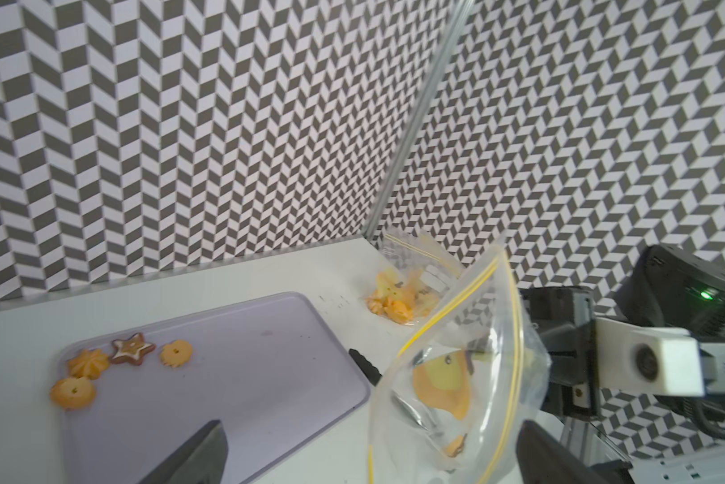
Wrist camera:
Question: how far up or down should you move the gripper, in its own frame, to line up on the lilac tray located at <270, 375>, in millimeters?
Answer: 304 down

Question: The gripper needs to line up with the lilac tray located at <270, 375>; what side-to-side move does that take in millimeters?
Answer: 137 left

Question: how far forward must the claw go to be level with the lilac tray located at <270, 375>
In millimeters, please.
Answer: 299

